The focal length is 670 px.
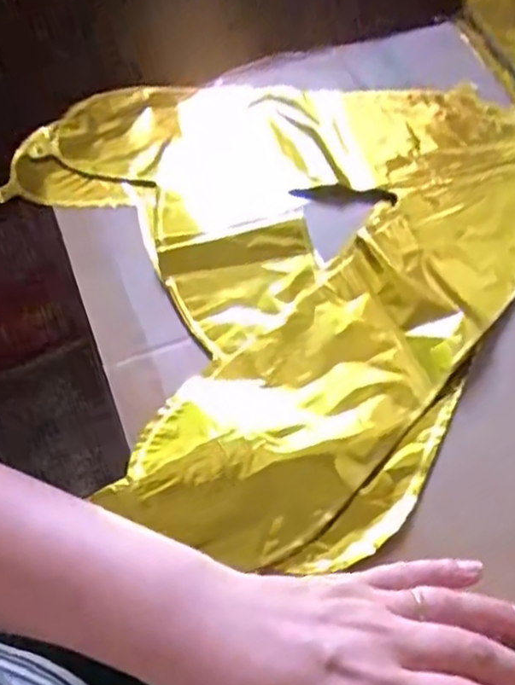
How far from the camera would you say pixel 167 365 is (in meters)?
0.39

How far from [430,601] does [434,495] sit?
0.07 metres

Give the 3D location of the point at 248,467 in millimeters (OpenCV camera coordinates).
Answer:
(-5, 63, 334)

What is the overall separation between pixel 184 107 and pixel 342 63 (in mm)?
137

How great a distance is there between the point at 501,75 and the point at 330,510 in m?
0.42

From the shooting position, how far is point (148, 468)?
0.33m

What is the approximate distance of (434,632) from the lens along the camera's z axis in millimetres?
252

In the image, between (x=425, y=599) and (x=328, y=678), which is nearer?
(x=328, y=678)

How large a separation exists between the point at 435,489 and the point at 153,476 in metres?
0.14

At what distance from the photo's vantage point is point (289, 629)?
0.797 feet

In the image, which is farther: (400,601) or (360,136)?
(360,136)

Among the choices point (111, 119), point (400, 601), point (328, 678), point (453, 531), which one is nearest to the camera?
point (328, 678)

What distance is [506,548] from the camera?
0.31 m

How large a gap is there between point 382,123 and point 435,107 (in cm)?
4.3

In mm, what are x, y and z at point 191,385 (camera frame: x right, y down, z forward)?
(-36, 24, 364)

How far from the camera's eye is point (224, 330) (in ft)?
1.30

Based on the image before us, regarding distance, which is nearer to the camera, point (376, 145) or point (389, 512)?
point (389, 512)

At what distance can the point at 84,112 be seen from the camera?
0.54 meters

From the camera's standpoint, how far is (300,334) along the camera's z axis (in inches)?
15.22

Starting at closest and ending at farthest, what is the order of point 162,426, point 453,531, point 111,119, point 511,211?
point 453,531, point 162,426, point 511,211, point 111,119

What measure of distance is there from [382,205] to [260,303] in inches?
4.55

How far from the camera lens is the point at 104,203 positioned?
468mm

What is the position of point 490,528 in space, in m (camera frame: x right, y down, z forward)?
(0.113, 0.091, 0.317)
